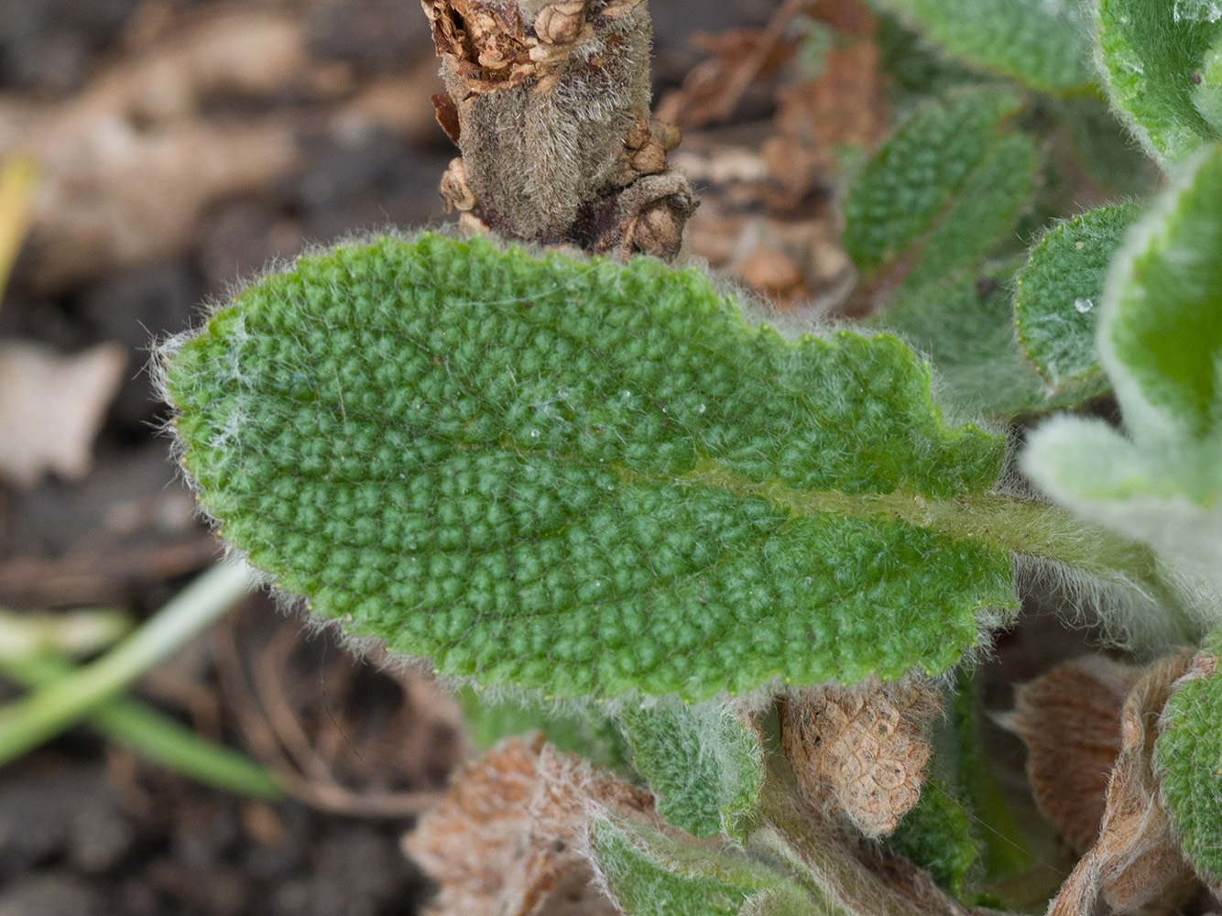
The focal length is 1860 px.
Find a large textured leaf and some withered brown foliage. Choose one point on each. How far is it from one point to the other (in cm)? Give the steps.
Large textured leaf: pixel (588, 473), depth ≈ 11.9 cm
Withered brown foliage: pixel (860, 749), depth ≈ 12.0 cm
Offset across the image ≈ 2.5 cm
Depth offset = 12.0 − 11.9 = 0.1 cm
Total distance = √(offset across the image² + depth offset²) = √(2.5² + 0.1²) = 2.5 cm
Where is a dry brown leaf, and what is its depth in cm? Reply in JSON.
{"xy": [1073, 740], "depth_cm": 13.0}
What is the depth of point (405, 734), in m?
0.19
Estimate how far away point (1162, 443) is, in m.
0.10
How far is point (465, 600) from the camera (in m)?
0.12
